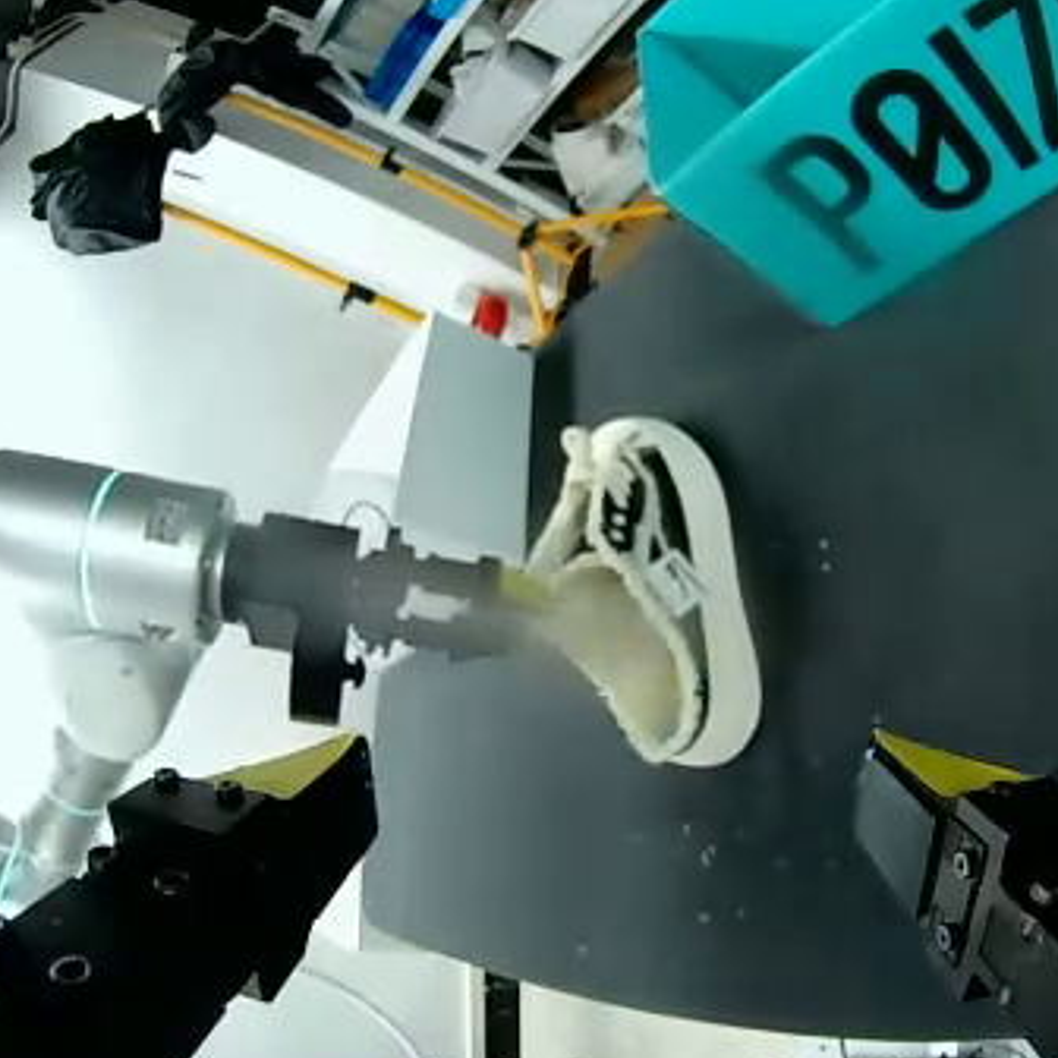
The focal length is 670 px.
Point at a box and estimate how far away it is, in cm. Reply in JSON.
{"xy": [571, 1], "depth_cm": 162.4}
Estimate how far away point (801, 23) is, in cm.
43.8
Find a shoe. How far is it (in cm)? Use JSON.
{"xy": [634, 555], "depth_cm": 38.4}
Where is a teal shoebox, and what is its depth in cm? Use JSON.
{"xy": [823, 121], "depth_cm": 27.7}
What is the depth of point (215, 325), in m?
1.76
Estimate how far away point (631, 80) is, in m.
2.03
